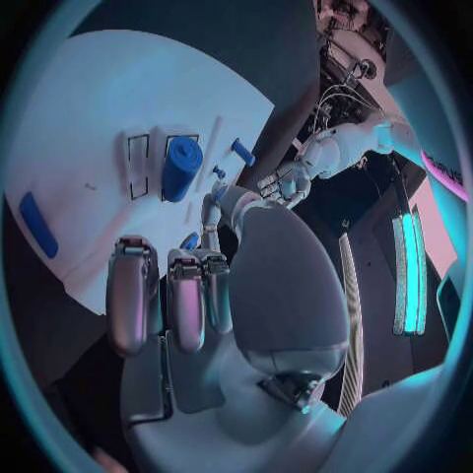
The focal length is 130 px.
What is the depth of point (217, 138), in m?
0.185
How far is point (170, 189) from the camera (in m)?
0.142
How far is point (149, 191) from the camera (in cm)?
14.3
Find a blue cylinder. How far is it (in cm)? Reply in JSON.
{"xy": [184, 158], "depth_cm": 11.7}
